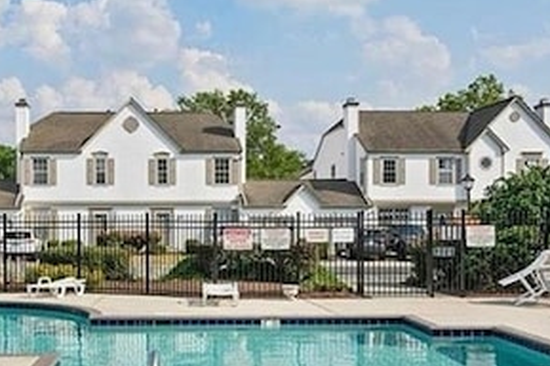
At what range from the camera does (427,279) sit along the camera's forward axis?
18897 millimetres

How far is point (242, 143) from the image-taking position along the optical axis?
37976 millimetres

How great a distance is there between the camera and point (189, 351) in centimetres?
1182

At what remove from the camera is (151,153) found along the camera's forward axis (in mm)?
36762

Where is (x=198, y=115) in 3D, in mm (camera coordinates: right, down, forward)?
(-3948, -3461, 39967)

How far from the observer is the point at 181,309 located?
1517 cm

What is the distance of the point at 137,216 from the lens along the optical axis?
3644 centimetres

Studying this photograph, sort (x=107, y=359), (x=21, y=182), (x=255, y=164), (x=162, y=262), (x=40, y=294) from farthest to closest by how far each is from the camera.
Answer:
(x=255, y=164) → (x=21, y=182) → (x=162, y=262) → (x=40, y=294) → (x=107, y=359)

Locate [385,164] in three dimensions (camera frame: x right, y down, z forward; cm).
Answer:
(541, -86, 3978)

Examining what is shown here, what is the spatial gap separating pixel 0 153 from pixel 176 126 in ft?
141

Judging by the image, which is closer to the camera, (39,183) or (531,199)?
(531,199)

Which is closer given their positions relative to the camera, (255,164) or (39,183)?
(39,183)

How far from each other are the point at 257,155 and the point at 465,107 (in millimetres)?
15732

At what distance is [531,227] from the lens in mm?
19165

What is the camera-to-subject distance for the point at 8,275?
20.3m

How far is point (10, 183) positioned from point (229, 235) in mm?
23149

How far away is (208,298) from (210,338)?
3.54 metres

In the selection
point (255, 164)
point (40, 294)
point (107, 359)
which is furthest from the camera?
point (255, 164)

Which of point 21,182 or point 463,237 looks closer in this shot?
point 463,237

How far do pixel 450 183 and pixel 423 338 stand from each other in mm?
28144

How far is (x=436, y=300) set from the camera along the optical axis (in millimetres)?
17545

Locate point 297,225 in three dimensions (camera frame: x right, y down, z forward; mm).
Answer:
(558, 1104, 19984)

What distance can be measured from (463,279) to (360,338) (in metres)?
6.32
